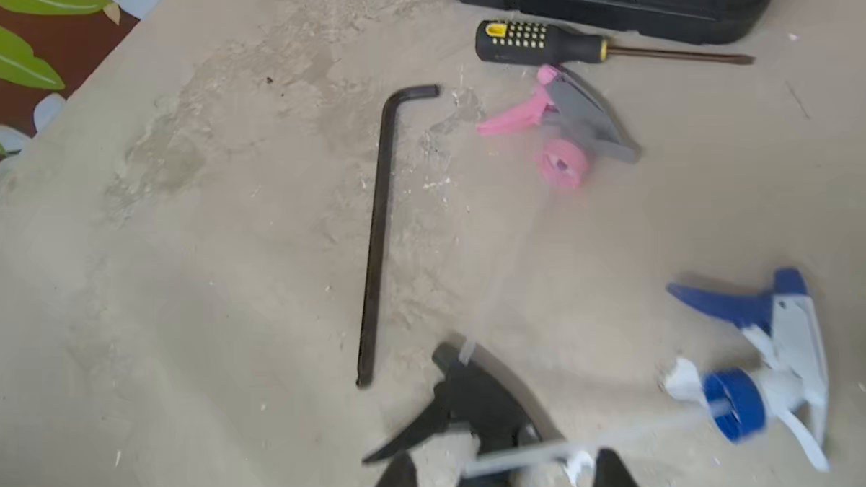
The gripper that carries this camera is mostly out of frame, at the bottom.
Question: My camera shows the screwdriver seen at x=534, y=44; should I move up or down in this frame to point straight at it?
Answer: Up

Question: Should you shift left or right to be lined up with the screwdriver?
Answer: Right

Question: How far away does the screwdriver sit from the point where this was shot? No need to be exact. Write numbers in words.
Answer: Three hundred forty-one millimetres

